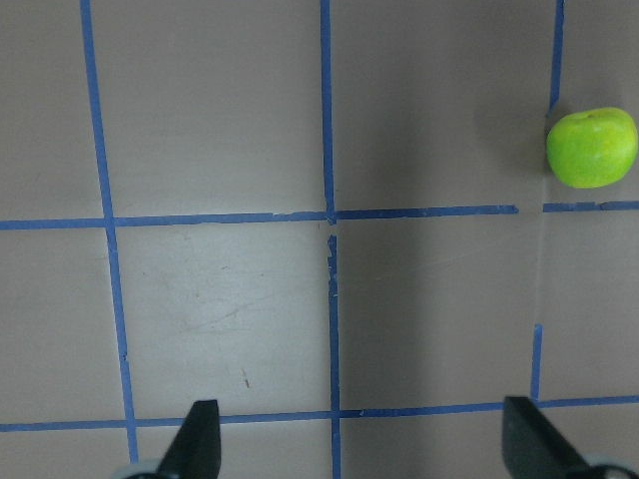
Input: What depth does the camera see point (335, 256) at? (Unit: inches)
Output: roughly 20.5 inches
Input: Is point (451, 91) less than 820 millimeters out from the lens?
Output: yes
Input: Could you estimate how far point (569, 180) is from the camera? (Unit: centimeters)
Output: roughly 46.8 centimeters
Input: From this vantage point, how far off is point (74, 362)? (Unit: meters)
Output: roughly 0.532 meters
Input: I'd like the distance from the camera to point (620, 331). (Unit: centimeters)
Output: roughly 54.7 centimeters
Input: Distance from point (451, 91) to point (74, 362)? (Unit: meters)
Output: roughly 0.516 meters
